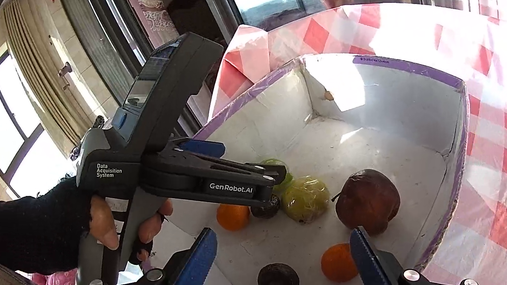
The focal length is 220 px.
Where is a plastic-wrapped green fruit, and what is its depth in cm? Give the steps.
Position in the image: (305, 198)
Edge pixels: (291, 218), (320, 180)
Apparent size = √((320 - 291)² + (218 - 180)²) = 48 px
Physical size ≈ 5.6 cm
Distance from the camera = focal length × physical size / apparent size = 220 × 5.6 / 48 = 25.7 cm
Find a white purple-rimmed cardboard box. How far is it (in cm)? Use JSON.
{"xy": [395, 117], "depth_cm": 26.4}
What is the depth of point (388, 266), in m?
0.077
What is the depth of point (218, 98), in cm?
26.3
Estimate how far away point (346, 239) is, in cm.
22.2
